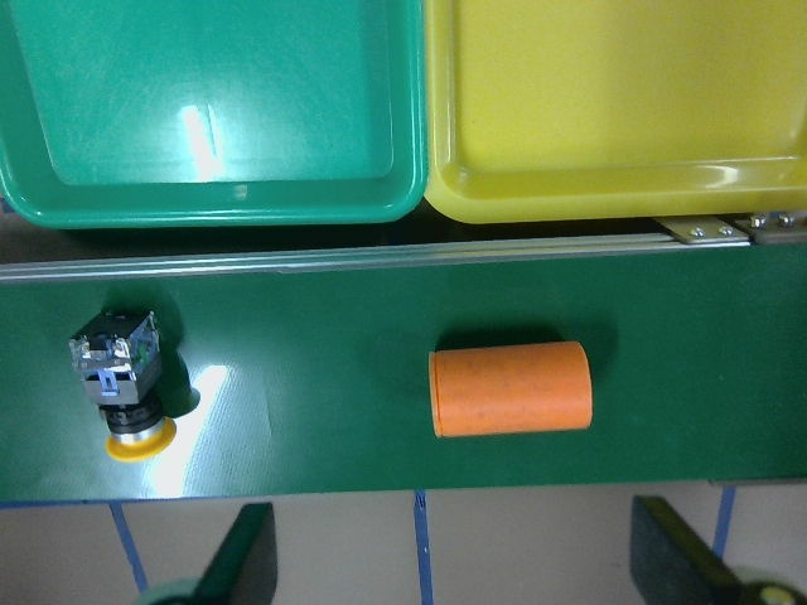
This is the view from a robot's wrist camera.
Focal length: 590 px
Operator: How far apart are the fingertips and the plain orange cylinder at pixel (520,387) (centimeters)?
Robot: Distance is 15.1 centimeters.
